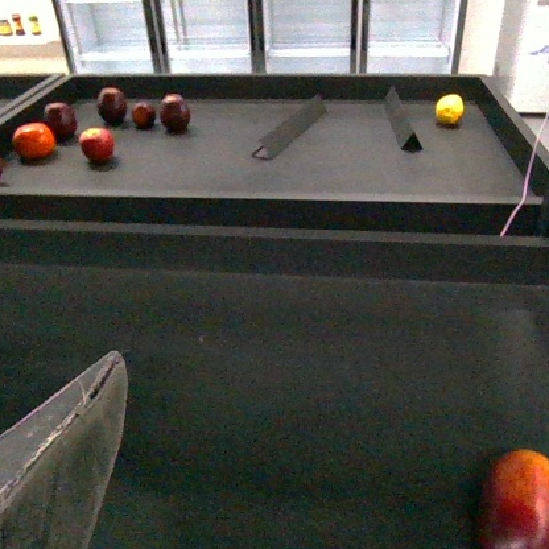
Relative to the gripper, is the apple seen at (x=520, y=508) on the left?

No

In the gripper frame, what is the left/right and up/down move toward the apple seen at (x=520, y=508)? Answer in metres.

right: 0.184; down: 0.344

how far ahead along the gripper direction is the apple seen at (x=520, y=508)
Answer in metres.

0.206

